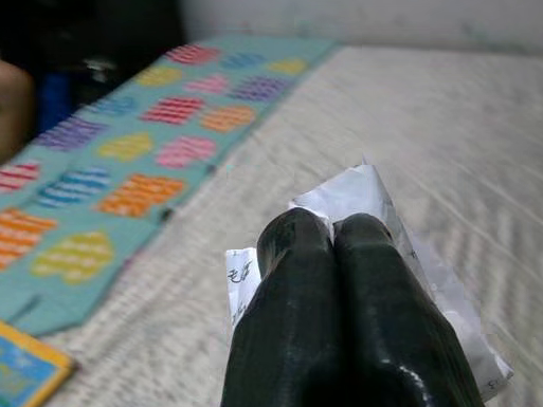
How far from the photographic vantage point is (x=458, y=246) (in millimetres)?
597

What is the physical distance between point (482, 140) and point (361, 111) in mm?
265

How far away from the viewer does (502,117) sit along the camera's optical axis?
875 mm

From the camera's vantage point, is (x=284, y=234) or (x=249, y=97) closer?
(x=284, y=234)

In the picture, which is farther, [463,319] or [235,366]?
[463,319]

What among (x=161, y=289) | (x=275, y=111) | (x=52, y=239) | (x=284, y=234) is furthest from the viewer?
(x=275, y=111)

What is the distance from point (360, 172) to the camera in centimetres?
12.1

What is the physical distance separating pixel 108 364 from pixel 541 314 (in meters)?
0.513

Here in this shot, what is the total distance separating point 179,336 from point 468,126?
686 mm

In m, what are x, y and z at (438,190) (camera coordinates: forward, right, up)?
(0.705, 0.277, 0.021)

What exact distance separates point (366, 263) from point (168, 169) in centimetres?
81.7

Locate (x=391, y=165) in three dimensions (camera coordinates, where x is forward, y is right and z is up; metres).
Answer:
(0.779, 0.217, 0.069)

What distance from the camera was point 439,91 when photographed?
1.005m

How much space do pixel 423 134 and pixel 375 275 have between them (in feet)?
2.783

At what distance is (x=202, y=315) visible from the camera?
55.5 cm

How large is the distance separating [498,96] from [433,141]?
25.9cm

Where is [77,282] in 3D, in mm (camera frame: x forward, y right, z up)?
(629, -275, -113)

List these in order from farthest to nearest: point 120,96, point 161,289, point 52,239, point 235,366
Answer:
1. point 120,96
2. point 52,239
3. point 161,289
4. point 235,366

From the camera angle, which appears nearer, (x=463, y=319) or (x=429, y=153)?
(x=463, y=319)

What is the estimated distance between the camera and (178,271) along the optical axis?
62.6 cm

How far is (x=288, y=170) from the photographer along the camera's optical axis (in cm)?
80.6

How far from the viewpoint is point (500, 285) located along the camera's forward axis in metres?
0.534

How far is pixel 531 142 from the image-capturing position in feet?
2.617
